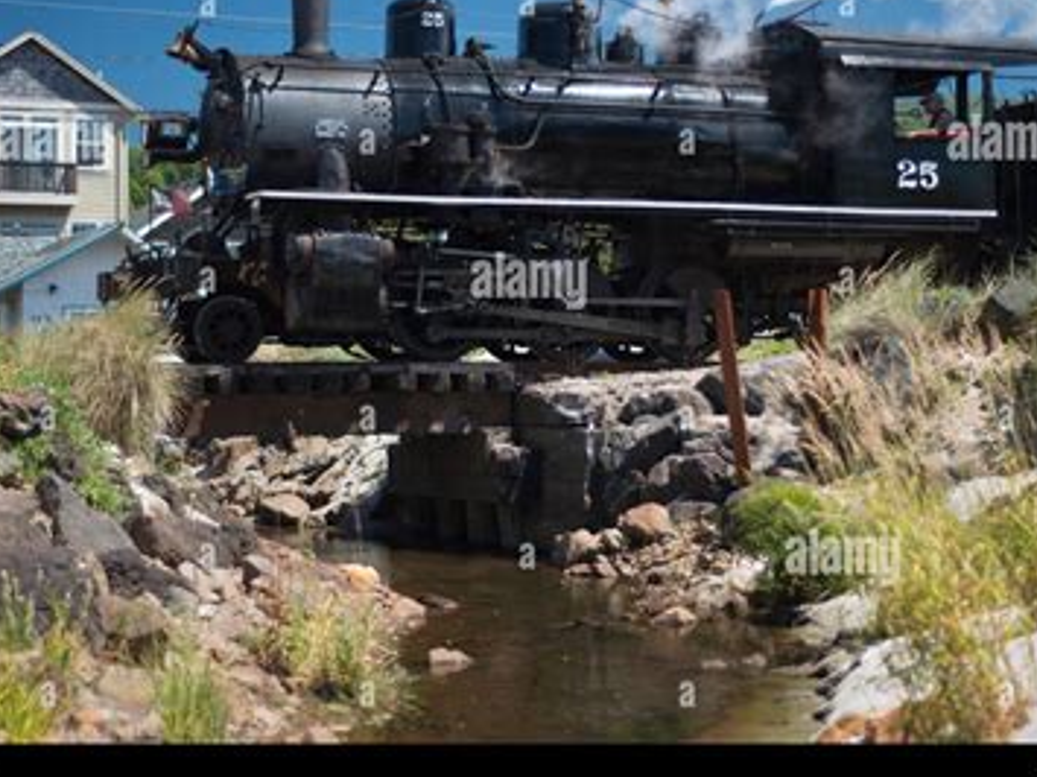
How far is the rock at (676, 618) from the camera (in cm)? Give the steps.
Edge pixels: (657, 614), (698, 621)
True span ≈ 30.1 cm
Apparent span = √((698 − 657)² + (621 − 614)²) = 42 px
Focal length ≈ 1480 px
Depth = focal length × true span ÷ apparent span = 1480 × 30.1 ÷ 42 = 1060.7 cm
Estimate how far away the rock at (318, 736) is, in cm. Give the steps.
Edge pixels: (299, 736), (341, 736)
True span ≈ 19.9 cm
Apparent span = 341 − 299 = 42 px
Depth = focal length × true span ÷ apparent span = 1480 × 19.9 ÷ 42 = 701.2 cm
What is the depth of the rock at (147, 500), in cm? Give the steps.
Edge pixels: (128, 482), (170, 513)
True span ≈ 37.7 cm
Apparent span = √((170 − 128)² + (513 − 482)²) = 52 px
Depth = focal length × true span ÷ apparent span = 1480 × 37.7 ÷ 52 = 1073.0 cm
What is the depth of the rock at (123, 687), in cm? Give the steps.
Edge pixels: (93, 687), (154, 687)
True span ≈ 27.4 cm
Apparent span = 154 − 93 = 61 px
Depth = focal length × true span ÷ apparent span = 1480 × 27.4 ÷ 61 = 664.8 cm
